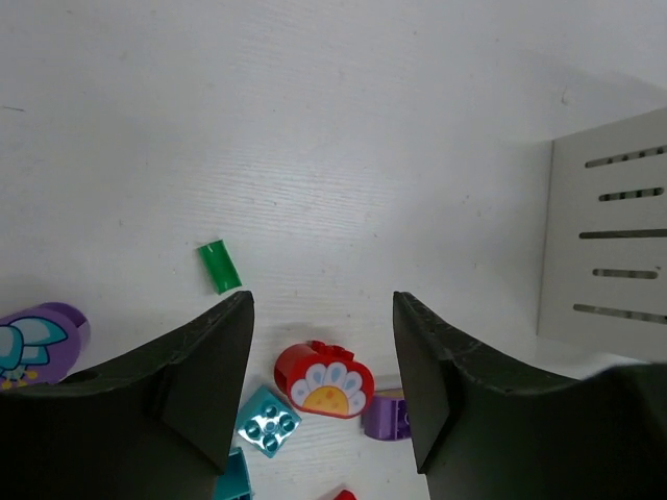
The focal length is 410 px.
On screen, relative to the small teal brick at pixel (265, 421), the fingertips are higher.
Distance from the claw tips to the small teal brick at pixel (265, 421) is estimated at 14.8cm.
